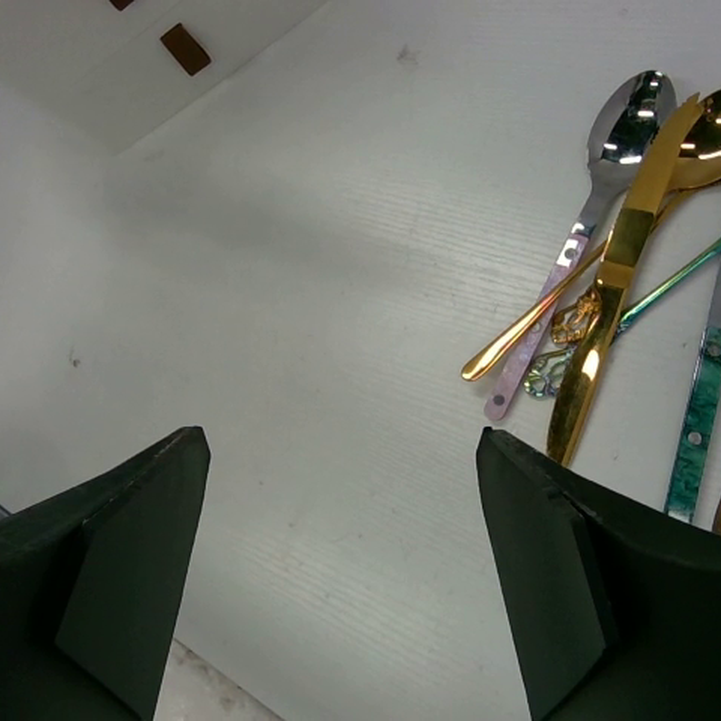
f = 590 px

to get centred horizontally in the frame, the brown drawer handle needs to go right.
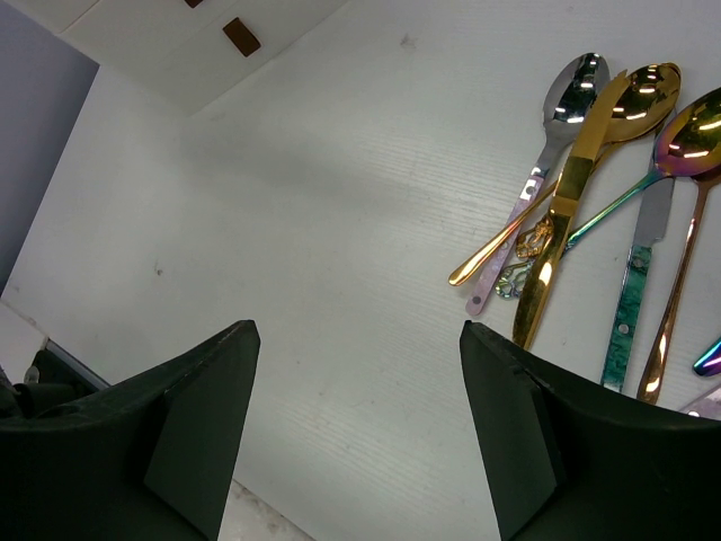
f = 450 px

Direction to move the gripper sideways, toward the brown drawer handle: left.
